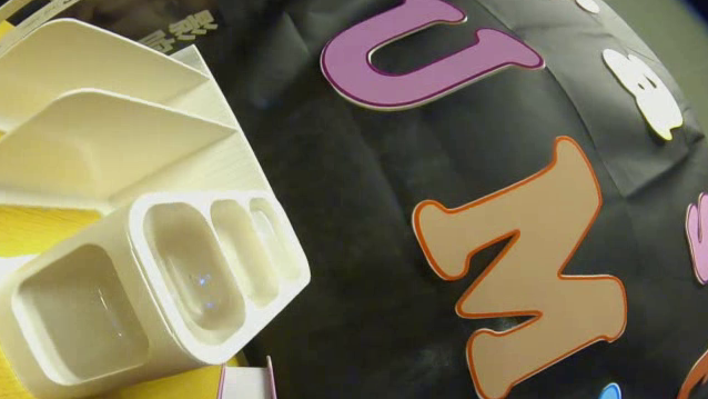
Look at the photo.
[request] How far is the bookshelf at <99, 183> from me, looking through this camera?
[reply] About 0.266 m from the camera.
[request] the depth at pixel <493, 258>?
[reply] About 0.444 m from the camera.
[request] How far is pixel <415, 211> from me, looking through this camera?
[reply] Roughly 0.466 m.
